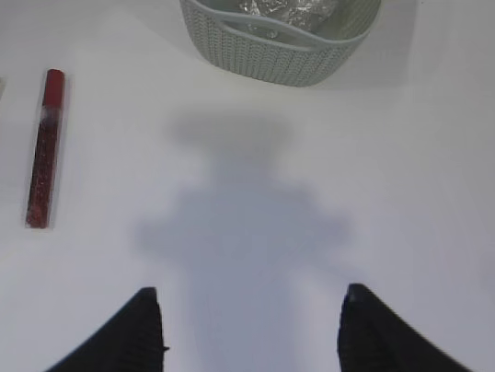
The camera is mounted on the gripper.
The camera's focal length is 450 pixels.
- What's the approach-axis offset to the red glitter glue pen from the fingertips, in cm?
- 24.7 centimetres
- Which way must you shift to be aligned with the red glitter glue pen: left or right?
- Left
